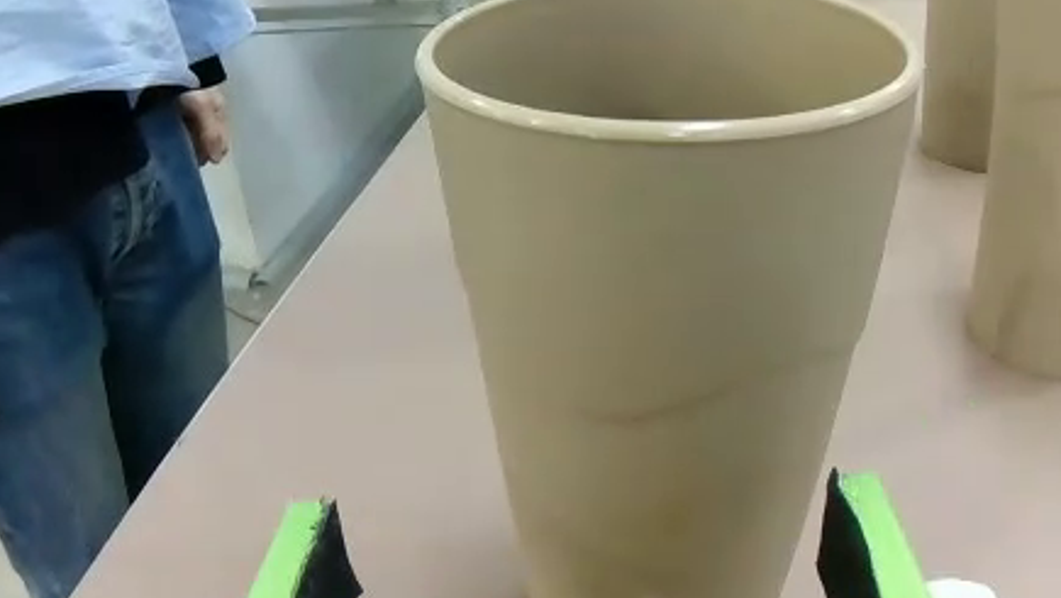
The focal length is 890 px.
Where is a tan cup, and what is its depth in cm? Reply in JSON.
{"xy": [674, 150], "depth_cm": 11.7}
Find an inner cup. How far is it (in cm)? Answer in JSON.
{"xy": [625, 57], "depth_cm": 19.5}
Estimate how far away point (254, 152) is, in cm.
217.4
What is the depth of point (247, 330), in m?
1.973
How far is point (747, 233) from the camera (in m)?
0.124
